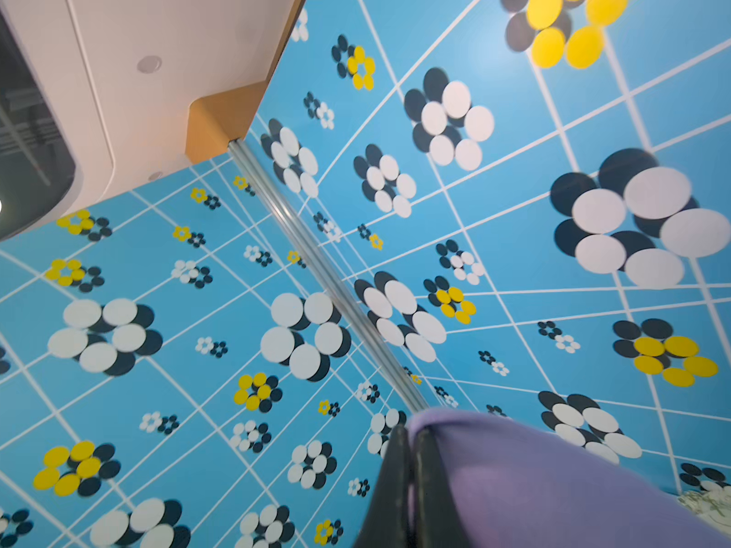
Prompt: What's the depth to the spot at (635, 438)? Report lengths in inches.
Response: 18.4 inches from the camera.

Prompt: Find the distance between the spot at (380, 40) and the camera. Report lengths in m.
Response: About 0.405 metres from the camera.

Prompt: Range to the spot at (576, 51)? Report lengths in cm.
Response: It's about 27.4 centimetres away.

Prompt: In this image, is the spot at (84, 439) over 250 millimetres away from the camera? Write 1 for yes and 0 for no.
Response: 1

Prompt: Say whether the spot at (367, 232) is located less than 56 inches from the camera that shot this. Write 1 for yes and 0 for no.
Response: 1

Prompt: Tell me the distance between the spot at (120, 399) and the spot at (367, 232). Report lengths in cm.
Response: Approximately 53.3 centimetres.

